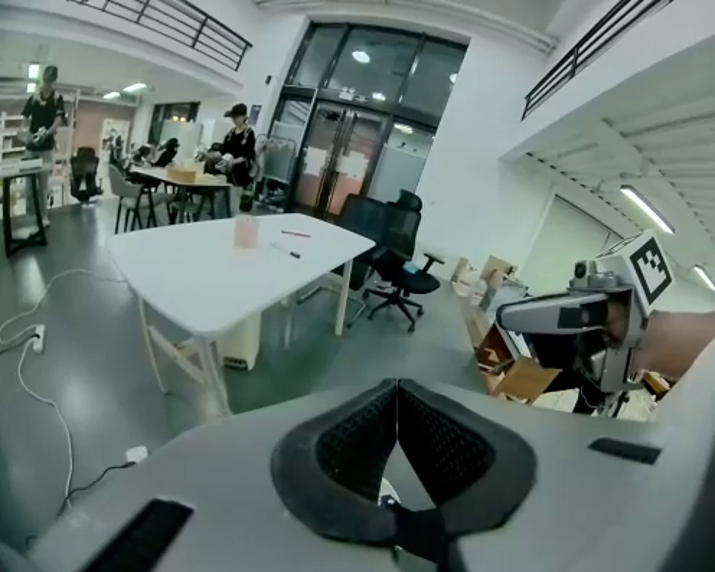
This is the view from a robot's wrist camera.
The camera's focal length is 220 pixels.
- lens-to-point column 389, row 170 distance: 3.95 meters.
- lens-to-point column 573, row 144 distance: 1.57 meters.
- lens-to-point column 222, row 226 distance: 0.88 meters.
- lens-to-point column 411, row 139 distance: 3.65 meters.
- lens-to-point column 441, row 212 distance: 3.56 meters.
